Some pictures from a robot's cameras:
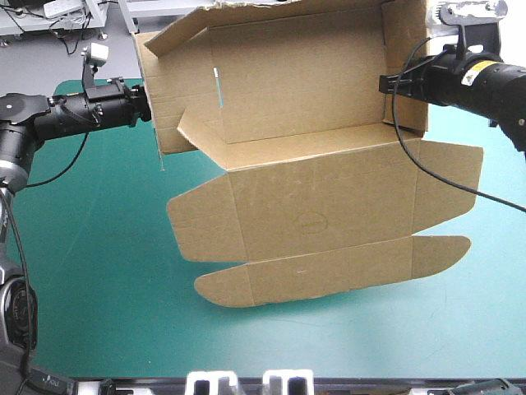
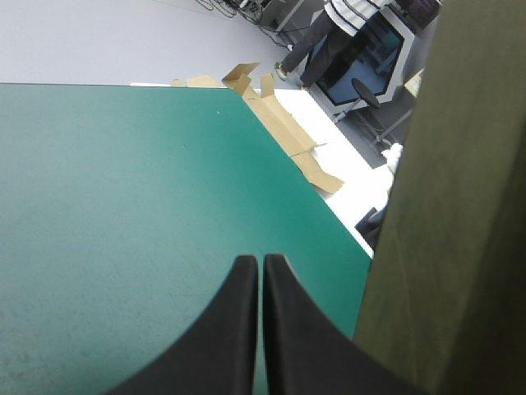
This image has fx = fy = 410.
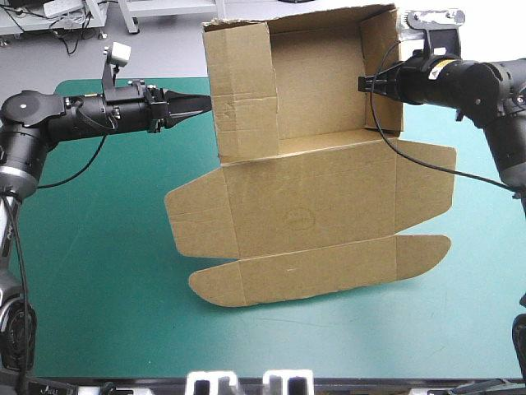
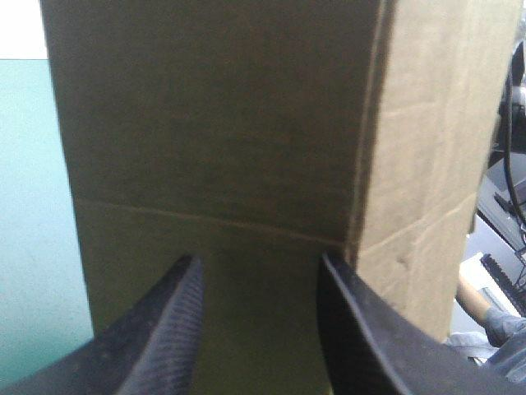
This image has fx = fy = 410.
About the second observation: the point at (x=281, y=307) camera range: 3 in
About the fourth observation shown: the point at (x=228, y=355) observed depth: 6 in
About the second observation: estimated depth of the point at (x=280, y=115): 64 in
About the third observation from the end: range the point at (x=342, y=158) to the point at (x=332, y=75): 121 in
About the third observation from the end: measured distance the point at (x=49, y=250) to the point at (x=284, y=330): 16 in
